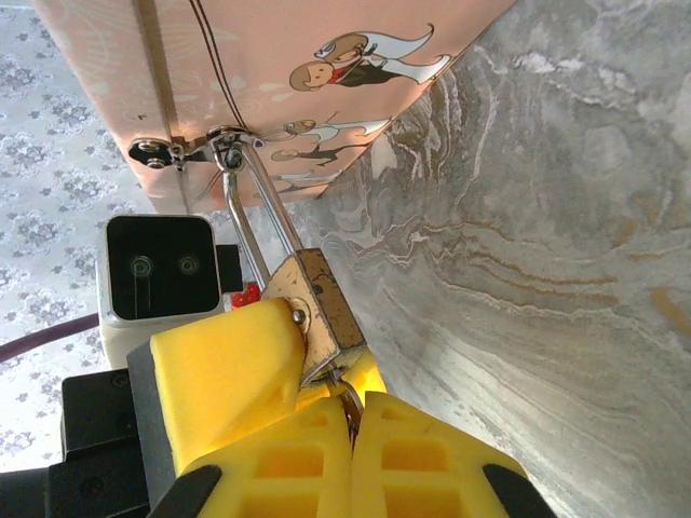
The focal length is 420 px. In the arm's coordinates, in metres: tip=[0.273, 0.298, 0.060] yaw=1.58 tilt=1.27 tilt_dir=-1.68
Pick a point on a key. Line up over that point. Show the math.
Key: pixel (347, 392)
Where the gripper would land: (510, 381)
Offset right in the image ≈ 0.000 m
Offset up in the image ≈ 0.007 m, ignoring height (the point only appears below the landing spot because of the viewpoint)
Image right, in the arm's axes = (cos(yaw), sin(yaw)) = (cos(1.58), sin(1.58)) = (-0.009, 1.000)
Image up, in the arm's axes = (-sin(yaw), cos(yaw)) = (-1.000, -0.009)
Move = offset right × image right + offset up × image up = 0.000 × (-0.009, 1.000) + 0.007 × (-1.000, -0.009) = (-0.007, 0.000) m
Goal = tip + move = (0.273, 0.298) + (-0.007, 0.000) = (0.266, 0.298) m
Length of the move = √((-0.007)² + 0.000²) = 0.007 m
Lined up before the move (within 0.02 m)? 0.007 < 0.02, so yes
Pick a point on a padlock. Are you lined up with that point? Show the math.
Padlock: pixel (320, 304)
Where the gripper would land: (510, 381)
Offset right in the image ≈ -0.006 m
Offset up in the image ≈ 0.026 m
Image right, in the arm's axes = (cos(yaw), sin(yaw)) = (cos(1.58), sin(1.58)) = (-0.009, 1.000)
Image up, in the arm's axes = (-sin(yaw), cos(yaw)) = (-1.000, -0.009)
Move = offset right × image right + offset up × image up = -0.006 × (-0.009, 1.000) + 0.026 × (-1.000, -0.009) = (-0.026, -0.006) m
Goal = tip + move = (0.273, 0.298) + (-0.026, -0.006) = (0.247, 0.292) m
Length of the move = √((-0.026)² + (-0.006)²) = 0.027 m
Lined up (within 0.02 m)? 0.027 ≥ 0.02, so no
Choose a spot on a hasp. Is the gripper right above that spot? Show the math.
Hasp: pixel (221, 142)
Where the gripper would land: (510, 381)
Offset right in the image ≈ -0.058 m
Offset up in the image ≈ 0.058 m
Image right, in the arm's axes = (cos(yaw), sin(yaw)) = (cos(1.58), sin(1.58)) = (-0.009, 1.000)
Image up, in the arm's axes = (-sin(yaw), cos(yaw)) = (-1.000, -0.009)
Move = offset right × image right + offset up × image up = -0.058 × (-0.009, 1.000) + 0.058 × (-1.000, -0.009) = (-0.057, -0.059) m
Goal = tip + move = (0.273, 0.298) + (-0.057, -0.059) = (0.216, 0.239) m
Length of the move = √((-0.057)² + (-0.059)²) = 0.082 m
Lined up (within 0.02 m)? 0.082 ≥ 0.02, so no
